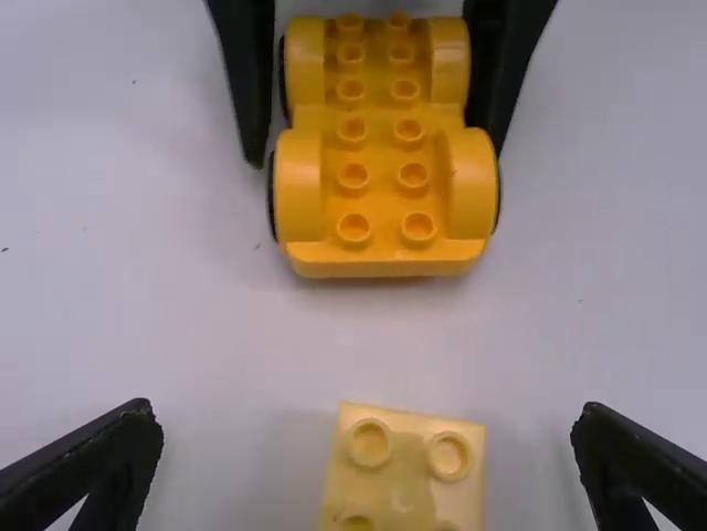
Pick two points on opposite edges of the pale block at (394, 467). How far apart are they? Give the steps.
Actual span ≈ 3.3 cm
Endpoints: (326, 466), (484, 470)
Span in pixels = √((484 - 326)² + (470 - 466)²) = 158 px
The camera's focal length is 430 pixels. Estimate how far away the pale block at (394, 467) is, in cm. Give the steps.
Distance = focal length × actual span / span in pixels = 430 × 3.3 / 158 = 9.0 cm
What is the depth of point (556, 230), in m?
0.138
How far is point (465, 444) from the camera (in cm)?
8.9
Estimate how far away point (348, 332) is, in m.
0.121
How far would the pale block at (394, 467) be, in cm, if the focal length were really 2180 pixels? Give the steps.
Distance = focal length × actual span / span in pixels = 2180 × 3.3 / 158 = 45.5 cm
